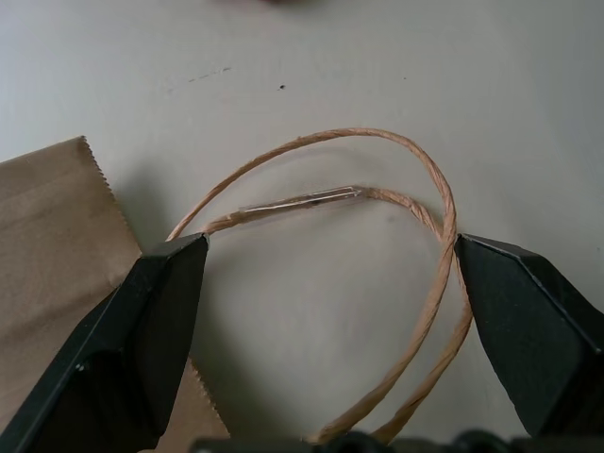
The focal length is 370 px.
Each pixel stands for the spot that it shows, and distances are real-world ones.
How long would a straight line from pixel (176, 92) to pixel (356, 258) be?

About 10.8cm

quick q: pixel (318, 368) under 7.4cm from the cam? Yes or no?

No

How far back from the lens is pixel (306, 160)?

About 14.5cm

how far apart pixel (306, 160) and pixel (318, 368)

About 7.6cm

Has pixel (226, 71) got more than 37cm of space between it and the camera? Yes or no?

No

How far back from the lens is pixel (176, 92)?

About 16.4cm

